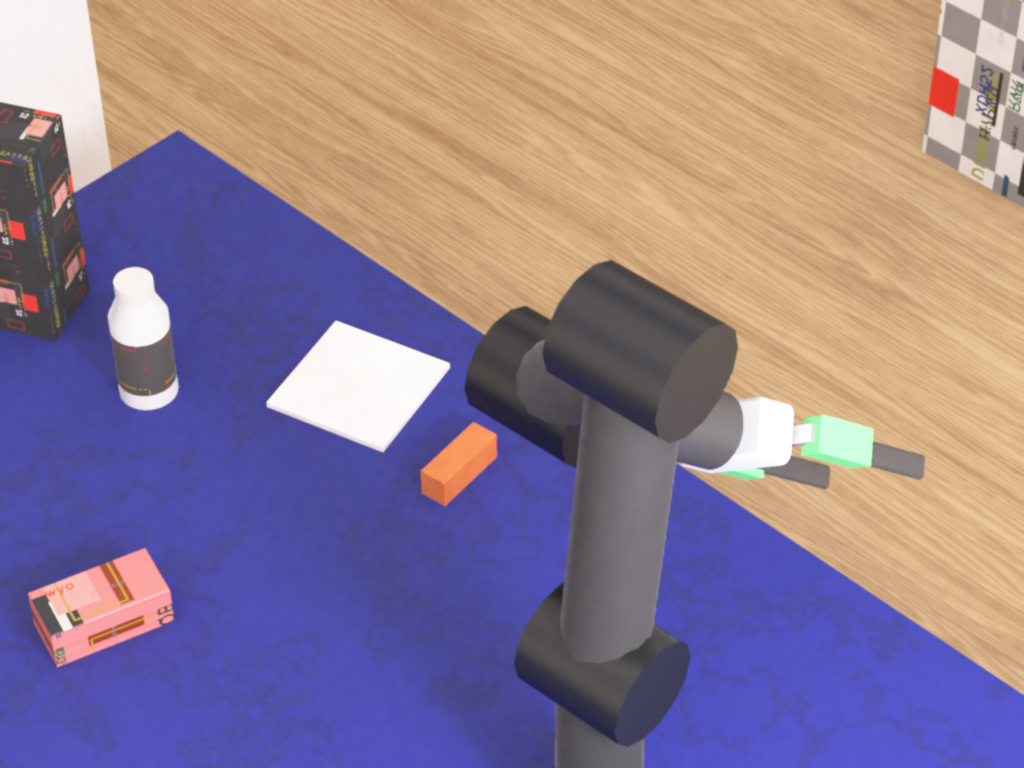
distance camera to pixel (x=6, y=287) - 2.09 meters.
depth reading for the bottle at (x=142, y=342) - 2.01 meters.
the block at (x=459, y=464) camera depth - 1.99 meters.
